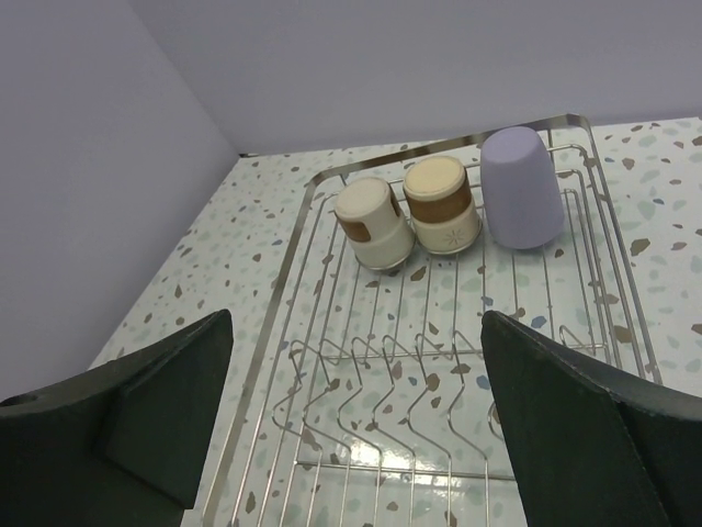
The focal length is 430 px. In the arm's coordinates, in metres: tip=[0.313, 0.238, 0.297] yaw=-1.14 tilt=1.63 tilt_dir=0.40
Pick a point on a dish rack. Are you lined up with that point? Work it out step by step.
Dish rack: pixel (366, 427)
Spot straight below the gripper: (502, 519)
Error right in the image ~ -0.111 m
Error up in the image ~ 0.092 m
Image right, in the arm's axes = (cos(yaw), sin(yaw)) = (cos(-1.14), sin(-1.14)) = (0.418, -0.909)
Image up, in the arm's axes = (-sin(yaw), cos(yaw)) = (0.909, 0.418)
Move = error right * image right + error up * image up = -0.111 * (0.418, -0.909) + 0.092 * (0.909, 0.418) = (0.037, 0.139) m
Target = tip + move = (0.313, 0.238) + (0.037, 0.139) = (0.350, 0.377) m
Length of the move = sqrt(0.037**2 + 0.139**2) = 0.144 m
Lined up (within 0.02 m)? 0.144 >= 0.02, so no
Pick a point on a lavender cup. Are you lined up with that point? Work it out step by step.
Lavender cup: pixel (522, 202)
Spot straight below the gripper: (502, 519)
Error right in the image ~ 0.090 m
Error up in the image ~ 0.235 m
Image right, in the arm's axes = (cos(yaw), sin(yaw)) = (cos(-1.14), sin(-1.14)) = (0.418, -0.909)
Image up, in the arm's axes = (-sin(yaw), cos(yaw)) = (0.909, 0.418)
Move = error right * image right + error up * image up = 0.090 * (0.418, -0.909) + 0.235 * (0.909, 0.418) = (0.251, 0.016) m
Target = tip + move = (0.313, 0.238) + (0.251, 0.016) = (0.564, 0.254) m
Length of the move = sqrt(0.251**2 + 0.016**2) = 0.252 m
Lined up (within 0.02 m)? 0.252 >= 0.02, so no
